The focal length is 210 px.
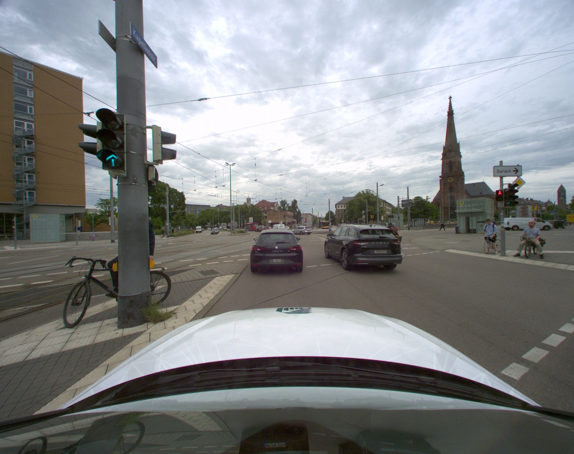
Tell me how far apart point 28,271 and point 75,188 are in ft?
195

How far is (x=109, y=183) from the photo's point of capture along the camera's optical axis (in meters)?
31.3

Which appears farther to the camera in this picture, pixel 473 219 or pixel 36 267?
pixel 473 219

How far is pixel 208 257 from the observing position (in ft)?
37.1

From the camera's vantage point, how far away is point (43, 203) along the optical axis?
47.3 meters

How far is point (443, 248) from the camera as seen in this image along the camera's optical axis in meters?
14.0

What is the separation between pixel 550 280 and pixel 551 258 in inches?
197

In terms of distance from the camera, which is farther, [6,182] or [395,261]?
[6,182]

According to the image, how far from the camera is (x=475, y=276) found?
645 centimetres

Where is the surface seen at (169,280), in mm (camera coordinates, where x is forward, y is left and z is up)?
(4377, 2485, -1096)

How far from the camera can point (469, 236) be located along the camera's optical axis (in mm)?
21913

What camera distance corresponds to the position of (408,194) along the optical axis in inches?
1782

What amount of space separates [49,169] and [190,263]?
64.1m

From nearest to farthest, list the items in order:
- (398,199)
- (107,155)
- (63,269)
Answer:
(107,155)
(63,269)
(398,199)

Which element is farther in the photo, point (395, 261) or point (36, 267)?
point (36, 267)

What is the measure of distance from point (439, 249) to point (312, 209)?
192ft

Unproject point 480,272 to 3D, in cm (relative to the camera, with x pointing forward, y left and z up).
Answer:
(697, -616, -151)

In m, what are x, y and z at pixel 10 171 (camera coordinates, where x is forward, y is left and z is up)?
(44.15, 57.71, 10.95)

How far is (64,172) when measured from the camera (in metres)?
49.6

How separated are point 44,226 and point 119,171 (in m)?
42.9

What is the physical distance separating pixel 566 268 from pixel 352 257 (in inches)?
307

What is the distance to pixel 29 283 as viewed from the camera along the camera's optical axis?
255 inches

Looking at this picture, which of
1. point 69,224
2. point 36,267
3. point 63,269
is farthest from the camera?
point 69,224
